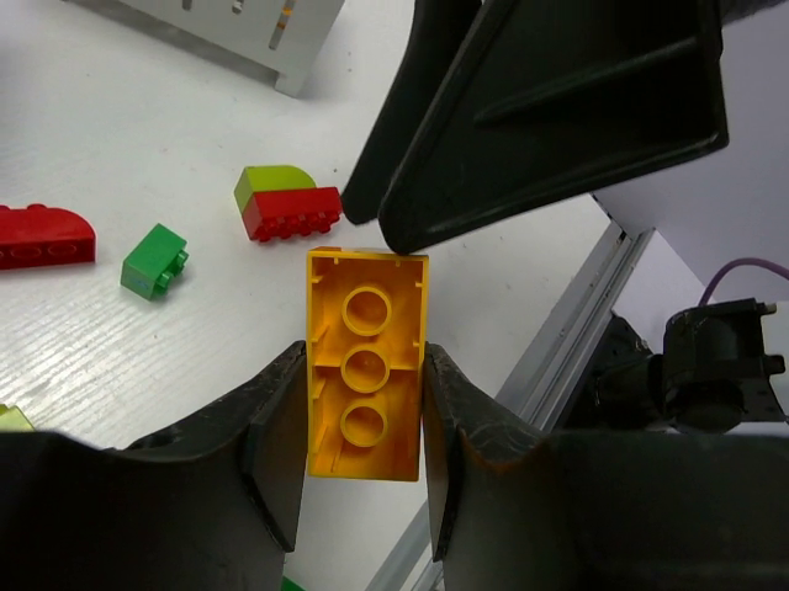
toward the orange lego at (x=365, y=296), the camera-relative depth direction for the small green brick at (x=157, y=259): closer
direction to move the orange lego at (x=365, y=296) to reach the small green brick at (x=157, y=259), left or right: left
